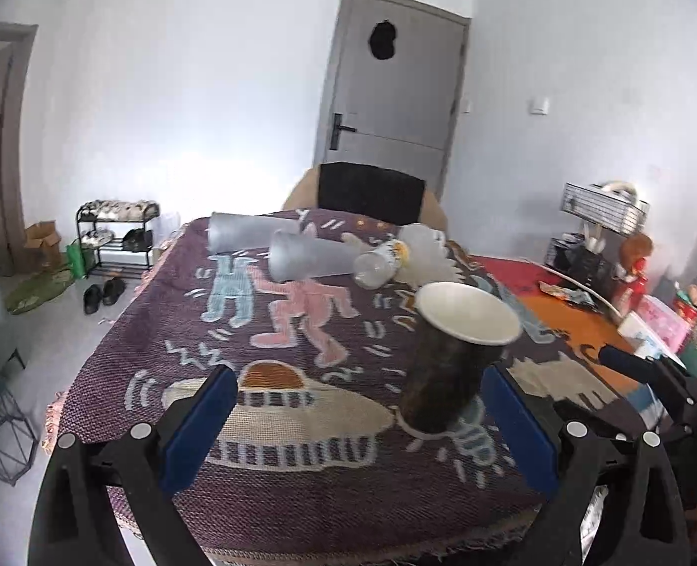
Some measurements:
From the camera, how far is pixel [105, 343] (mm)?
252 mm
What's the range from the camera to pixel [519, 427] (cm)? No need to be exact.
8 cm
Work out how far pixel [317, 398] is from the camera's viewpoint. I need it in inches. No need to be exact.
11 in
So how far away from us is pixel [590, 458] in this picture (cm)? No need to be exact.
5 cm
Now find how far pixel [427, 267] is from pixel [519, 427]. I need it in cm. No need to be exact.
51 cm
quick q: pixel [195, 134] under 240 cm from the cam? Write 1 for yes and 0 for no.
1
